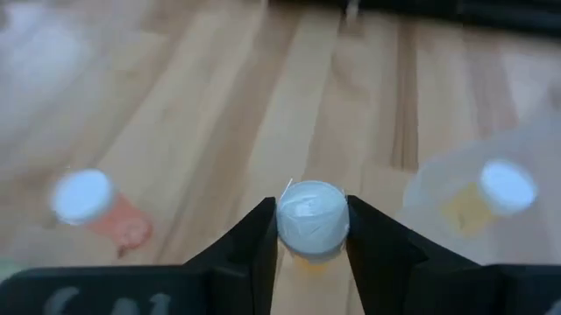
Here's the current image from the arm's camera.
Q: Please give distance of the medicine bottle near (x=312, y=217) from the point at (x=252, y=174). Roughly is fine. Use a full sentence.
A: The direct distance between the medicine bottle near (x=312, y=217) and the point at (x=252, y=174) works out to 5 inches.
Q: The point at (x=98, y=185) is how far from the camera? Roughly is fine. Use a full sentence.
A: The depth at the point at (x=98, y=185) is 6 inches.
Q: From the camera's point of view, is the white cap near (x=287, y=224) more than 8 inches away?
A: no
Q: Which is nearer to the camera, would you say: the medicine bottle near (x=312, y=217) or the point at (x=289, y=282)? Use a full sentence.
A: Weighing the medicine bottle near (x=312, y=217) against the point at (x=289, y=282) for camera distance, the nearer is the medicine bottle near (x=312, y=217).
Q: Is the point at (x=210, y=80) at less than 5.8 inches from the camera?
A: no
